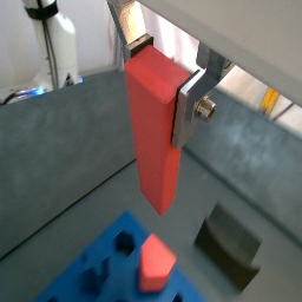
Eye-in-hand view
Which one's further back, the red-and-cream wedge block located at (154, 263) or the dark fixture located at (230, 242)? Use a full sentence.
Answer: Given the red-and-cream wedge block located at (154, 263) and the dark fixture located at (230, 242), the farther one from the lens is the dark fixture.
how far away is the spot at (103, 195) from the camera in this shot
In metres, please. Use a full sentence.
Answer: In this image, the depth of the spot at (103, 195) is roughly 0.484 meters.
The blue board located at (102, 261) — depth (metres)? Use a full sentence.
Answer: The depth of the blue board located at (102, 261) is 0.281 meters.
